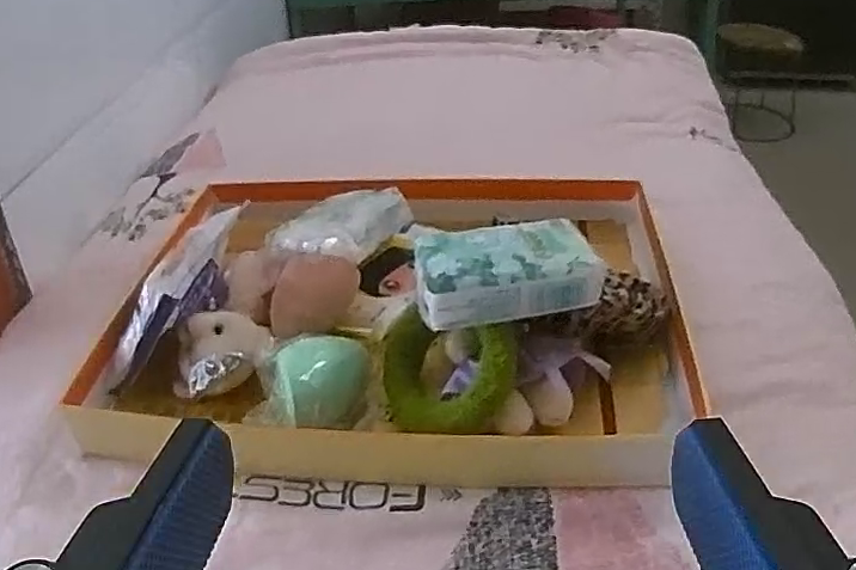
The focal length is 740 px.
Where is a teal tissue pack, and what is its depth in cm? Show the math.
Location: (508, 271)
Edges: (417, 283), (606, 266)
Size in the image = √((606 − 417)² + (283 − 266)²) = 190 px
Real size ≈ 8.1 cm
Distance = focal length × real size ÷ size in the image = 740 × 8.1 ÷ 190 = 31.5 cm
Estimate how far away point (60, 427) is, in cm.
33.9
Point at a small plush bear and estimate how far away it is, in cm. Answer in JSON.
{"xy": [221, 343], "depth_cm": 34.6}
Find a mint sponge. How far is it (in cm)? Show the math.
Location: (319, 379)
Edges: (262, 378), (369, 384)
Size in the image = √((369 − 262)² + (384 − 378)²) = 107 px
Real size ≈ 5.0 cm
Distance = focal length × real size ÷ size in the image = 740 × 5.0 ÷ 107 = 34.6 cm
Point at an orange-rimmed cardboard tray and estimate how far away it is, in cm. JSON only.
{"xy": [425, 459], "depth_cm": 30.0}
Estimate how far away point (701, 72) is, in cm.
79.1
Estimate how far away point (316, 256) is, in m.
0.37
